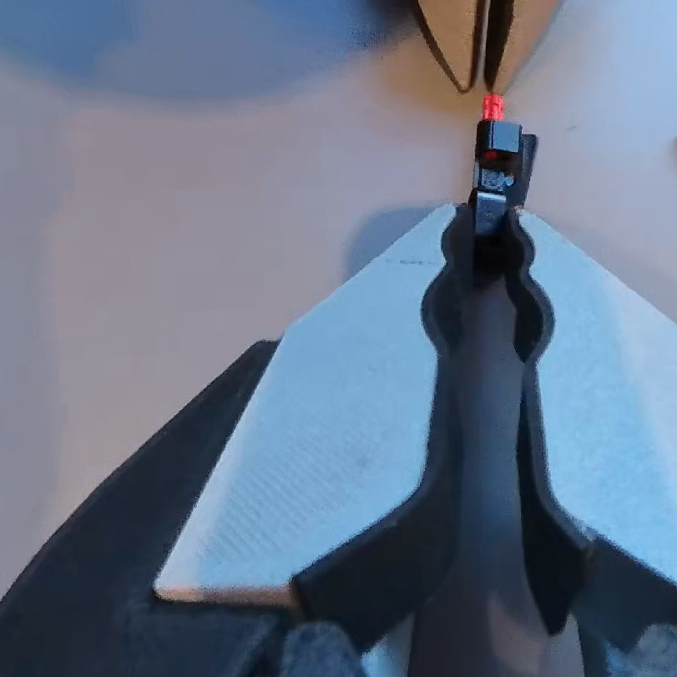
> Camera-to-black connector near (499, 169) range (centimeters)? Leave out the unit.
14.8
> Please tell me the depth of the red pin near (493, 105) as seen from the camera. Give it in centimeters. Leave out the unit.
15.1
> what is distance of the spot at pixel (625, 219) to the camera
Give it in centimeters. Leave out the unit.
14.5
> Camera-to-spot at pixel (65, 474) range (centimeters)? Leave out the unit.
15.9
> Could you estimate how far the spot at pixel (204, 305) is from the camera (centimeters)? Leave out the unit.
16.0
> The spot at pixel (123, 21): more than 40cm from the lens or not? Return a boolean.
false
